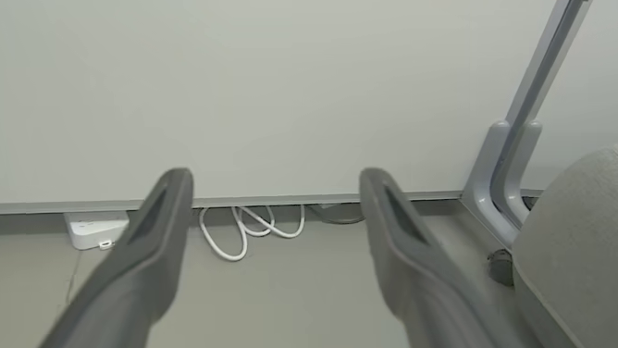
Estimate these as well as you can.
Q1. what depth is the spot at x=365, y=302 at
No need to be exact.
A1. 752 millimetres.

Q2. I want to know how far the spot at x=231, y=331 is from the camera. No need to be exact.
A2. 658 millimetres.

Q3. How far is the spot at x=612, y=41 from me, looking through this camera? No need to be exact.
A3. 807 millimetres.

